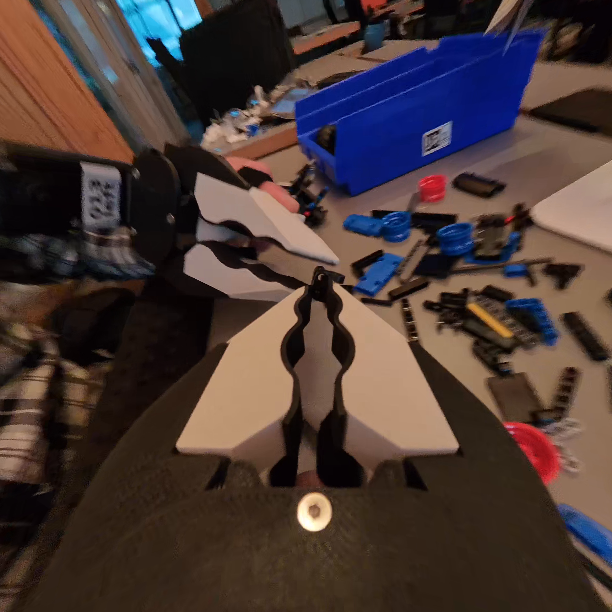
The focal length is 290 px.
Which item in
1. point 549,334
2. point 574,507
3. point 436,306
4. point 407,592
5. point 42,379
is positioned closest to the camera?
point 407,592

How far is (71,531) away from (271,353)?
55 millimetres

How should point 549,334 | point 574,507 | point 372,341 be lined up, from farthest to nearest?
point 549,334 → point 574,507 → point 372,341

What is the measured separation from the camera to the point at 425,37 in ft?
7.502

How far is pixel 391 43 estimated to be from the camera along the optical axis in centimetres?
110.7

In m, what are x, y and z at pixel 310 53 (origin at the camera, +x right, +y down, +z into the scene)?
(0.027, -1.353, 1.582)

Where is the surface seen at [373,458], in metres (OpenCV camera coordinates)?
(0.016, 0.037, 0.068)

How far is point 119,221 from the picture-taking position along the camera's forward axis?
212mm

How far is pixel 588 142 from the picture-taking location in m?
0.338

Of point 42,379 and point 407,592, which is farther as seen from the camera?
point 42,379

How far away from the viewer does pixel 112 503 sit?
5.4 centimetres

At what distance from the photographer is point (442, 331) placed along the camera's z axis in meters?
0.224

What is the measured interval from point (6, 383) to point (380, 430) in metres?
0.338

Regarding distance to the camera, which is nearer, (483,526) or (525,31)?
(483,526)

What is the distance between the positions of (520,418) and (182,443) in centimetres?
18.9

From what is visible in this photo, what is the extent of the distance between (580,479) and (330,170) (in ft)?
1.315

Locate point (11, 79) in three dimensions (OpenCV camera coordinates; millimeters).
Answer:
(-460, -354, 481)

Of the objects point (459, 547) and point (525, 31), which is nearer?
point (459, 547)

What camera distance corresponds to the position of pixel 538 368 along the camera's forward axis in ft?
0.600

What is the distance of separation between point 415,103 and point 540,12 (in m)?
2.358

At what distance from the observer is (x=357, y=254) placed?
12.87 inches

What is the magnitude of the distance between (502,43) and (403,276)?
1.312 feet

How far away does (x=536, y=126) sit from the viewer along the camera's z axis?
400mm
